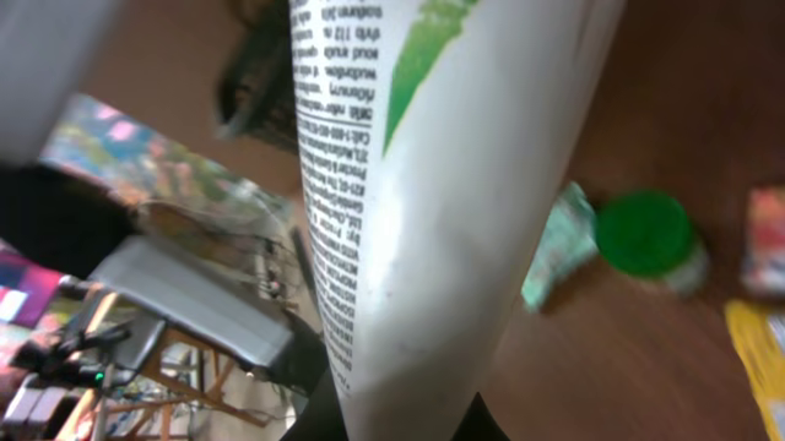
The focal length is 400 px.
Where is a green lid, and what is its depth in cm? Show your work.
Pixel: (644, 233)
Endpoints: (628, 195), (660, 275)
Size in pixels = √((660 − 628)² + (275 − 195)²) = 86 px
Actual size ≈ 6.5 cm
Depth = focal length × actual size ÷ size in pixels = 400 × 6.5 ÷ 86 = 30.2 cm
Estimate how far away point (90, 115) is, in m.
2.181
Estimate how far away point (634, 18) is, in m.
0.478
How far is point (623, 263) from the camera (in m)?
0.304
